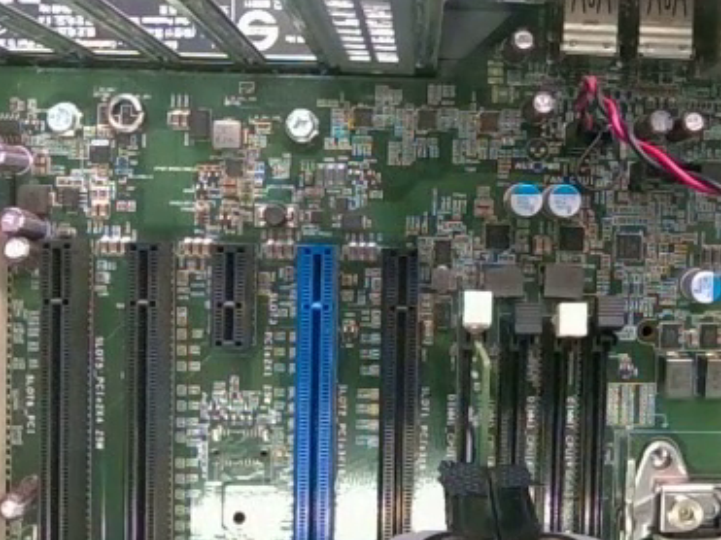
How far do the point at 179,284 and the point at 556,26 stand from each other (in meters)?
0.112

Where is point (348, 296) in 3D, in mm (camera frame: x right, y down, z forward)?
(-3, 6, 194)

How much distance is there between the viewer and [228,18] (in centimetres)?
14.9

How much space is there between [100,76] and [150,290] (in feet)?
0.178

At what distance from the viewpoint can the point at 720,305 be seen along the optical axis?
0.187 meters

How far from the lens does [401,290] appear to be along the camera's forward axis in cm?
19.1

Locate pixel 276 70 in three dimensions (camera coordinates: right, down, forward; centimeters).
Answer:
(-2.0, -4.9, 19.2)

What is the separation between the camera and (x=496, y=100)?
0.189m

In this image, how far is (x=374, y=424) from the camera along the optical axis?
19.5 centimetres

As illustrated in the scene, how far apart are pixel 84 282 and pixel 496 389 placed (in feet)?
0.345

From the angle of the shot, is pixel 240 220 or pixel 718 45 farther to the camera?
pixel 240 220

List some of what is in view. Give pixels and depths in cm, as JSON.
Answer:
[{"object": "motherboard", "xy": [226, 162], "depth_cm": 19.5}, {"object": "ram", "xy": [475, 385], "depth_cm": 19.2}]

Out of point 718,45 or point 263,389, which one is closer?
point 718,45

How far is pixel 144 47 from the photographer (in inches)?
7.01

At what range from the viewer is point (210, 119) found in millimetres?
195

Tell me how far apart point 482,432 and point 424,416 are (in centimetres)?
1.5

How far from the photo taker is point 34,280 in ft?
0.656

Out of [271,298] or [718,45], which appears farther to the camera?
[271,298]
